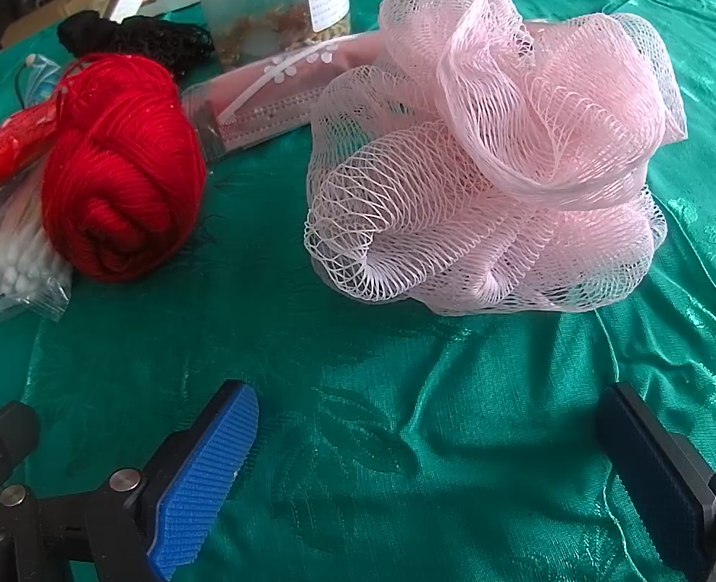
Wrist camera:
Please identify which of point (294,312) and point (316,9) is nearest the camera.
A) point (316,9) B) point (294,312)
B)
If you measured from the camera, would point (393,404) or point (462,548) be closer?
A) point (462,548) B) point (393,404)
A)
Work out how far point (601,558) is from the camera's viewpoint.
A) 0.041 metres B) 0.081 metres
B)
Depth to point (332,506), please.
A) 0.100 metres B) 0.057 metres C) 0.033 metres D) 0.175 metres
A)
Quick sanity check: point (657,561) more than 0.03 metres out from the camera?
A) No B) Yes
B)
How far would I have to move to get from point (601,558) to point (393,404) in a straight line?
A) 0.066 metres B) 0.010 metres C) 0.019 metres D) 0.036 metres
A)
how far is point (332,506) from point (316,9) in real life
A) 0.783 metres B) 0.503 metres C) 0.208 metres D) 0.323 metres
C)
